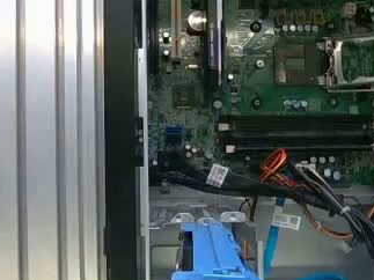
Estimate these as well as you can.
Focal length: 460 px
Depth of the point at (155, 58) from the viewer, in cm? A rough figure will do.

44 centimeters

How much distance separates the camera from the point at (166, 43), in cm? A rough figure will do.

44 centimeters

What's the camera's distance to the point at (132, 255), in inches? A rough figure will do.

11 inches

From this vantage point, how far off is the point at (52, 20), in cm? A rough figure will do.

47 centimeters

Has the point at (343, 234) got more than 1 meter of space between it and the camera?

no

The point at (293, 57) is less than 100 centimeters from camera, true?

yes

